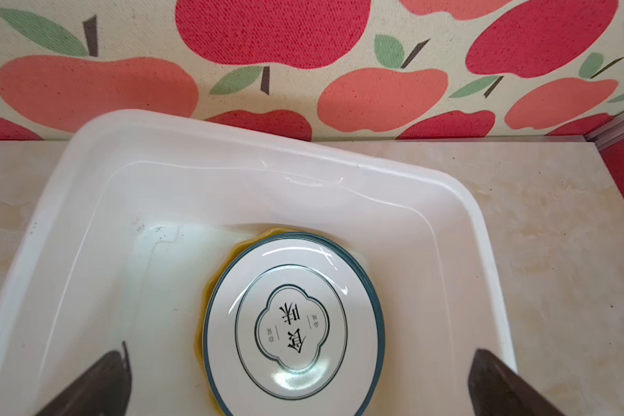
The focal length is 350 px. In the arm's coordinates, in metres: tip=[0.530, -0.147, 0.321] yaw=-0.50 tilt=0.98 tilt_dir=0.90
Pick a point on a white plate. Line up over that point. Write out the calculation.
White plate: pixel (293, 336)
Where the gripper would land: (223, 369)
Error right in the image ≈ 0.067 m
Error up in the image ≈ 0.026 m
Image right, in the arm's axes = (cos(yaw), sin(yaw)) = (cos(-0.50), sin(-0.50)) = (0.878, -0.479)
Image up, in the arm's axes = (-sin(yaw), cos(yaw)) = (0.479, 0.878)
Move = error right * image right + error up * image up = 0.067 * (0.878, -0.479) + 0.026 * (0.479, 0.878) = (0.071, -0.009) m
Target = tip + move = (0.530, -0.147) + (0.071, -0.009) = (0.601, -0.156) m
Distance to move = sqrt(0.071^2 + (-0.009)^2) = 0.072 m
Already lined up (within 0.02 m)? 0.072 >= 0.02, so no
